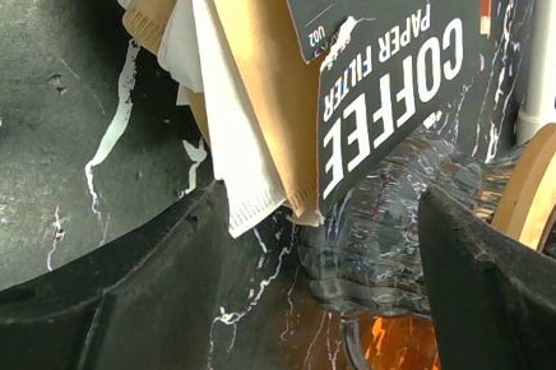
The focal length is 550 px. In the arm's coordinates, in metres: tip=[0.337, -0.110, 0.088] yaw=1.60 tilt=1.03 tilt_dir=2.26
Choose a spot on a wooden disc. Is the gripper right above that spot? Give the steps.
Wooden disc: pixel (543, 198)
Where the gripper would land: (230, 162)
Offset right in the picture: about 0.095 m
Offset up in the picture: about -0.029 m
Picture right, in the arm's axes = (cos(yaw), sin(yaw)) = (cos(1.60), sin(1.60)) = (-0.029, 1.000)
Picture up, in the arm's axes = (-sin(yaw), cos(yaw)) = (-1.000, -0.029)
Move = offset right * picture right + offset up * picture up = 0.095 * (-0.029, 1.000) + (-0.029) * (-1.000, -0.029) = (0.026, 0.096) m
New position = tip + move = (0.337, -0.110) + (0.026, 0.096) = (0.363, -0.014) m
Length of the move = sqrt(0.026^2 + 0.096^2) = 0.099 m
Lined up (within 0.02 m)? 0.099 >= 0.02, so no
